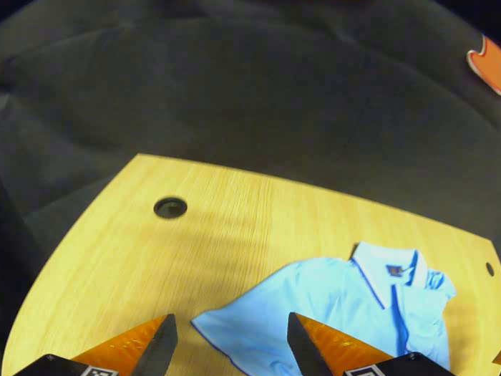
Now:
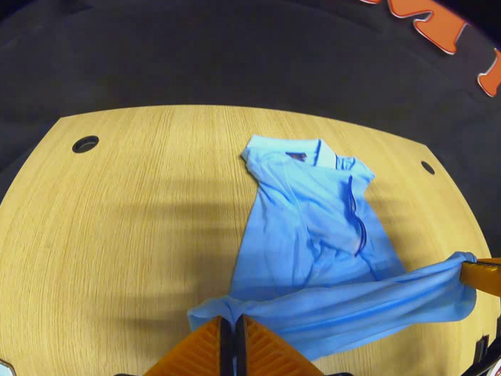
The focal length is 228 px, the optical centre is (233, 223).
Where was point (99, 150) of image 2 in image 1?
[189, 223]
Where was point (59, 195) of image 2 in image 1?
[134, 273]
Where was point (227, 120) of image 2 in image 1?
[333, 213]
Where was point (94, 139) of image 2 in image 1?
[181, 203]
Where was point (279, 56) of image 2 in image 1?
[403, 151]
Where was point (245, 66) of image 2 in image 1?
[367, 155]
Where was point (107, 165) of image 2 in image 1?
[199, 248]
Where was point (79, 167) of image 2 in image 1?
[162, 241]
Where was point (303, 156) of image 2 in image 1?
[400, 270]
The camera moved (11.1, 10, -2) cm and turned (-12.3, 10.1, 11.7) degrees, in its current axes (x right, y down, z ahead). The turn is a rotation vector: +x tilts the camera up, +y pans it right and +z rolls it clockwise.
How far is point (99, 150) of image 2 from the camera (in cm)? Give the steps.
Match in image 1: (189, 223)
Lens distortion: too large to triangulate
Estimated depth ~ 35.7 cm
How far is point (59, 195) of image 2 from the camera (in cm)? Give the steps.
Match in image 1: (134, 273)
Lens distortion: too large to triangulate
Estimated depth ~ 29.0 cm
